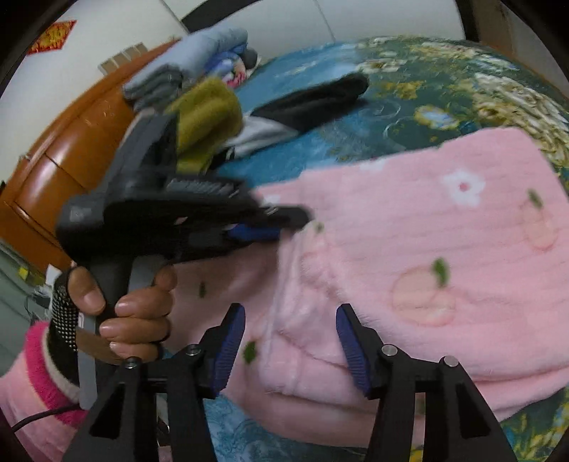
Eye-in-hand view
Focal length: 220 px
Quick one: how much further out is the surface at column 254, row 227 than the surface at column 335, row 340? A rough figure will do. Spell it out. thirty-three millimetres
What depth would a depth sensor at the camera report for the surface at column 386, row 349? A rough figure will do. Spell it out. seventy-four millimetres
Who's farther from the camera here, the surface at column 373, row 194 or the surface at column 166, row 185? the surface at column 373, row 194
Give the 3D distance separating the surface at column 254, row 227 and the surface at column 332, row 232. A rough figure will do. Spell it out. fifty-five millimetres
